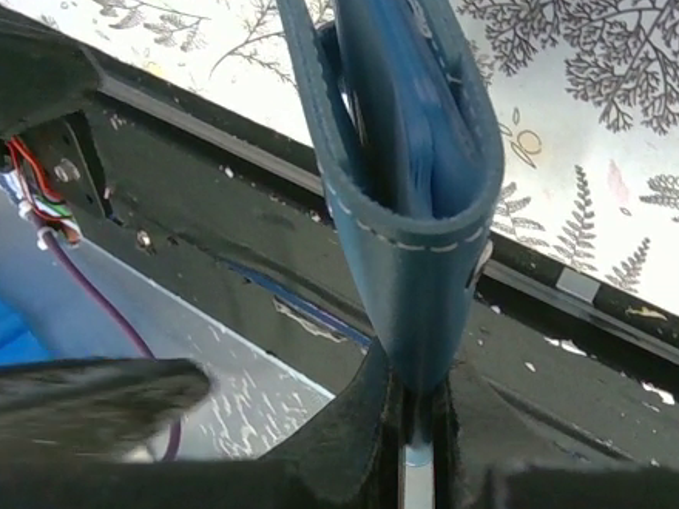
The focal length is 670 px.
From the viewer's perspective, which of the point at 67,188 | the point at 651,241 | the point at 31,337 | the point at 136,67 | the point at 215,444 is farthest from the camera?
the point at 31,337

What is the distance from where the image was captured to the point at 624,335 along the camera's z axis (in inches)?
8.32

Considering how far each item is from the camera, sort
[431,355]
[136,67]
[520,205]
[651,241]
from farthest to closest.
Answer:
1. [136,67]
2. [520,205]
3. [651,241]
4. [431,355]

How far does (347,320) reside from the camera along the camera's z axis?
30.8 centimetres

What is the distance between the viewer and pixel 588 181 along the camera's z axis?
7.14 inches

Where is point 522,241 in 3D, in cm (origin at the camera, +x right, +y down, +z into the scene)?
(5.9, -0.4, 21.0)

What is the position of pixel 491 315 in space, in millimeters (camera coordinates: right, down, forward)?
(56, 23, 241)

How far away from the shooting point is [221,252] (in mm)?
348

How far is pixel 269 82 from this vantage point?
0.248m

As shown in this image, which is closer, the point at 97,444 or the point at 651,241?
the point at 97,444

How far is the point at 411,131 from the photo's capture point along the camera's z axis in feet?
0.267

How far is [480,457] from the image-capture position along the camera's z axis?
0.250 ft

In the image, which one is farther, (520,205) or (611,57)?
(520,205)

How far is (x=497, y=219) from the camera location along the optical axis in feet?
0.696

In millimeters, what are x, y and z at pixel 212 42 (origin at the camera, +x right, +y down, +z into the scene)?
(-46, -79, 256)

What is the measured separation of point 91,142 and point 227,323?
120mm

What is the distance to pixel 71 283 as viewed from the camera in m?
0.543

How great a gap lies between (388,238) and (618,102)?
0.382ft

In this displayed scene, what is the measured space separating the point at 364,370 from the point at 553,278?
125mm

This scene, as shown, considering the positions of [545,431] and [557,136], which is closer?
[557,136]

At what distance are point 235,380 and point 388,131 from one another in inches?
14.61
